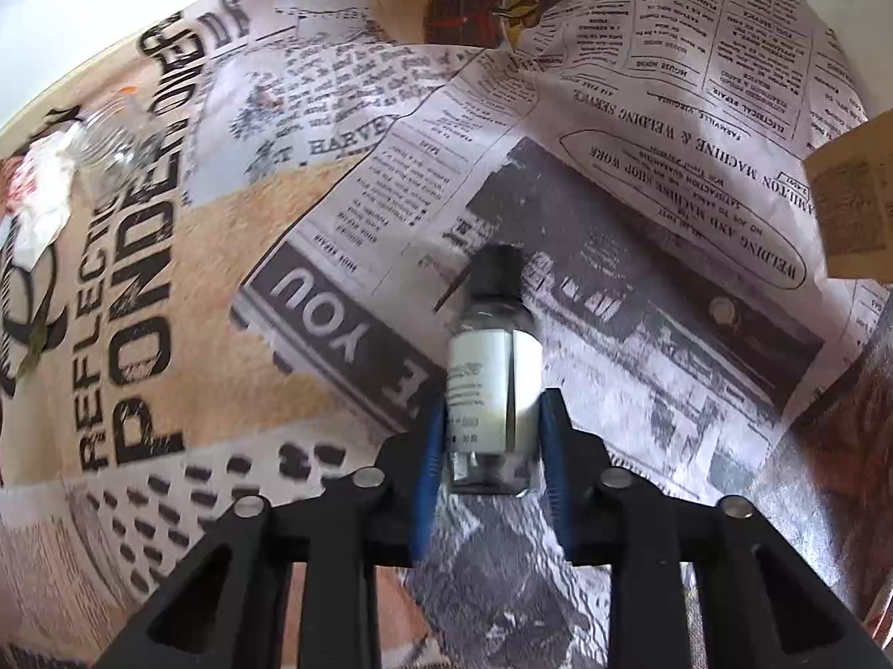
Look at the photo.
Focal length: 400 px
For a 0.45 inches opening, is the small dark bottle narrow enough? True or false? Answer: false
